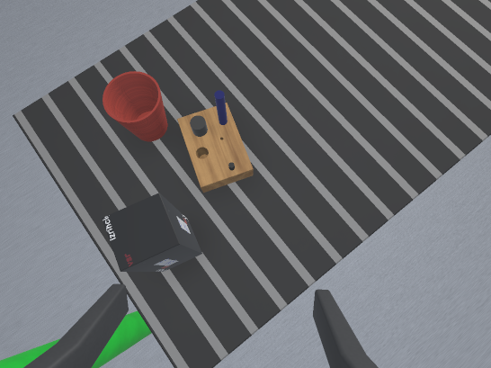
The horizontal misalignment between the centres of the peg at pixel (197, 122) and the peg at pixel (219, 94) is 37 millimetres.
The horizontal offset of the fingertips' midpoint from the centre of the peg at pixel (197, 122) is 225 millimetres.
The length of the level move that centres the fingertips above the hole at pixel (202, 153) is 188 millimetres.
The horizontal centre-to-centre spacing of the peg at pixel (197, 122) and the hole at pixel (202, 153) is 38 millimetres.
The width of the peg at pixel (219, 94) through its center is 13 millimetres.
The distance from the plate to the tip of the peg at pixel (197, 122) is 21 millimetres.
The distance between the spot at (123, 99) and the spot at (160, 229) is 250 millimetres.
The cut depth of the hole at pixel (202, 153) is 26 millimetres.
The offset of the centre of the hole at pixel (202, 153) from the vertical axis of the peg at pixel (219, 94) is 60 millimetres.
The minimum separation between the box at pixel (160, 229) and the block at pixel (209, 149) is 46 millimetres.
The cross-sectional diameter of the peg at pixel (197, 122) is 23 millimetres.
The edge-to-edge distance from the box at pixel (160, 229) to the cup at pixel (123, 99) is 129 millimetres.
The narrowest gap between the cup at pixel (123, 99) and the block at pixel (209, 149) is 18 millimetres.
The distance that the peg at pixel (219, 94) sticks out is 65 millimetres.
